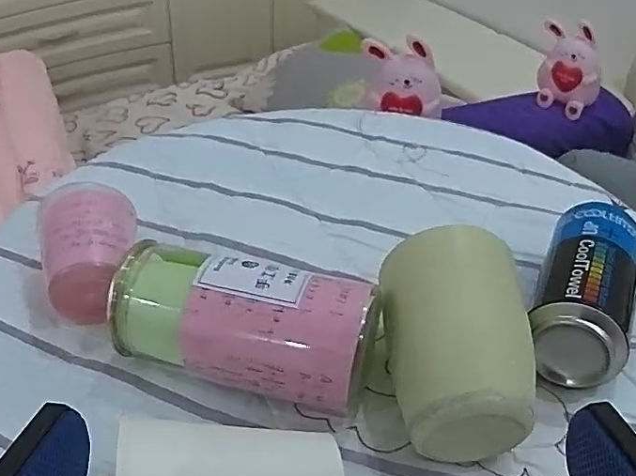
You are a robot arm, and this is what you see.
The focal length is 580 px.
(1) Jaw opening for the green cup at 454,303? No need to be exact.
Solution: 7 centimeters
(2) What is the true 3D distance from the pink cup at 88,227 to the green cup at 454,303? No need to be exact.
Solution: 21 centimeters
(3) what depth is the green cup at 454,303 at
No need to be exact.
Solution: 27 centimeters
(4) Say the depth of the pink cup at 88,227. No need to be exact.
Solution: 32 centimeters
